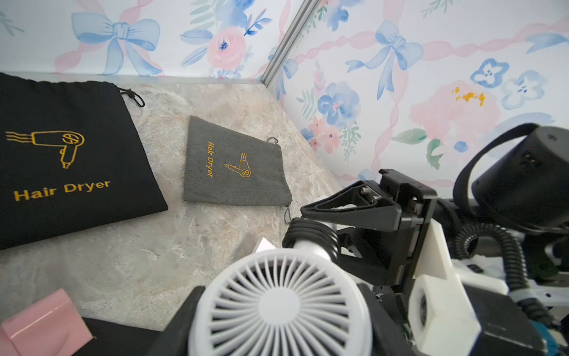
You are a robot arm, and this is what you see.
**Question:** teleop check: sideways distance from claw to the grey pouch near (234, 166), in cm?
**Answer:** left 10.9

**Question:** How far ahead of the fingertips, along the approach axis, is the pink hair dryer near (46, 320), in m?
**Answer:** 0.043

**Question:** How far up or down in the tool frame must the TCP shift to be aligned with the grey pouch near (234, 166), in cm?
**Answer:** down 9.6

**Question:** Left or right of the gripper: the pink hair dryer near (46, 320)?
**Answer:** left

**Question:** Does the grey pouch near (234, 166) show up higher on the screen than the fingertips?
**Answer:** yes

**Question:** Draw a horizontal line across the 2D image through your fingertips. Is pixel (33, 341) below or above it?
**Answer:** below

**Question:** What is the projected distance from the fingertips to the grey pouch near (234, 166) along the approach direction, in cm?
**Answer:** 37.3

